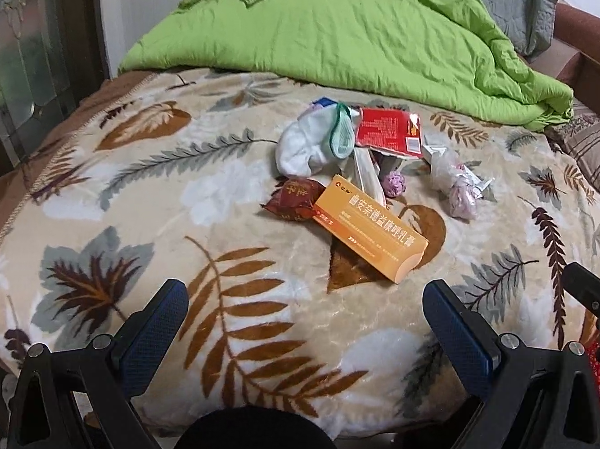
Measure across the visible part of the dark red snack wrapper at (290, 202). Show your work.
Physical size: about 4.1 cm
Opposite edges: (285, 219), (299, 178)
Size in pixels = sqrt((299 - 285)^2 + (219 - 178)^2) = 43 px
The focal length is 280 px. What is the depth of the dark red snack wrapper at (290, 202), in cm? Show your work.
Depth = focal length * physical size / size in pixels = 280 * 4.1 / 43 = 26.7 cm
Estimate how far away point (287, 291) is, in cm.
21.0
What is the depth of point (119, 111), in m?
0.408
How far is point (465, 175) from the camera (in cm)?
30.1
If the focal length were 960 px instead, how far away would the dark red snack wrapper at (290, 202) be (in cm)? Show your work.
Depth = focal length * physical size / size in pixels = 960 * 4.1 / 43 = 91.5 cm
